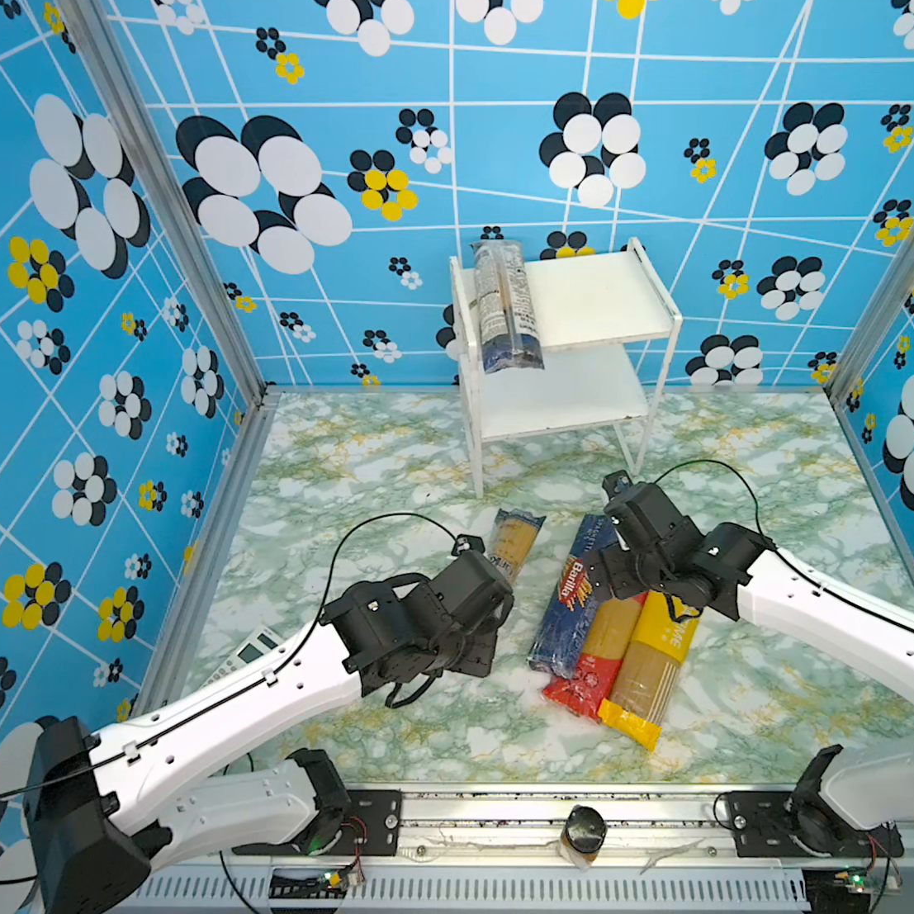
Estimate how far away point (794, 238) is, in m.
1.006
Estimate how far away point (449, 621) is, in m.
0.546
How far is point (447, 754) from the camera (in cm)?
80.8
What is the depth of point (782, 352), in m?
1.196
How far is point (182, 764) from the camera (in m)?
0.420
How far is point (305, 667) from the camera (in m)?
0.475
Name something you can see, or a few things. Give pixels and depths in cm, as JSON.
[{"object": "black round knob", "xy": [583, 829], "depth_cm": 65.8}]
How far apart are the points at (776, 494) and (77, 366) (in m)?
1.072
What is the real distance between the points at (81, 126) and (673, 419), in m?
1.019
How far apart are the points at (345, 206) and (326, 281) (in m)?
0.155
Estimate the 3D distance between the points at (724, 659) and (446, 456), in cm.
57.1
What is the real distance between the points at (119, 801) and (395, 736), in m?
0.465
